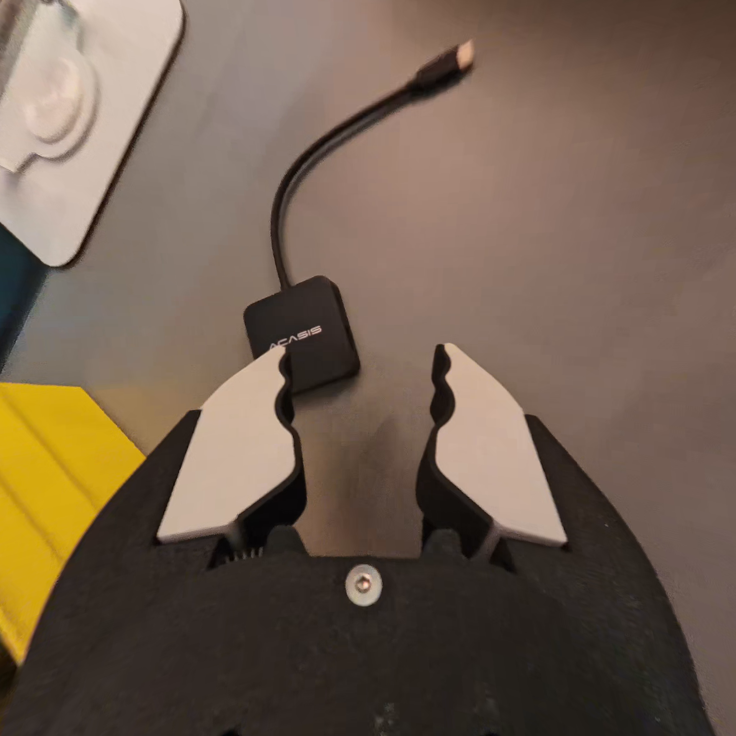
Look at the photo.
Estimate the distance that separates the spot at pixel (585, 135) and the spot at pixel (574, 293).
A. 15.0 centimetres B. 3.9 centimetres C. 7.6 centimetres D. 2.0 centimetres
C
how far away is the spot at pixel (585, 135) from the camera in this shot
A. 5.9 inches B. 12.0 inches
A
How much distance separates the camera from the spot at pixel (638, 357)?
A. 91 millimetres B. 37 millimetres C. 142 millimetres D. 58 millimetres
C
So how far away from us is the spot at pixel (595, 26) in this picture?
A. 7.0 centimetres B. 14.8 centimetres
B
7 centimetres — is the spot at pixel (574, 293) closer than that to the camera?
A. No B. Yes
A
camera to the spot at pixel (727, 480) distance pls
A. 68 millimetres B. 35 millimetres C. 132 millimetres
C
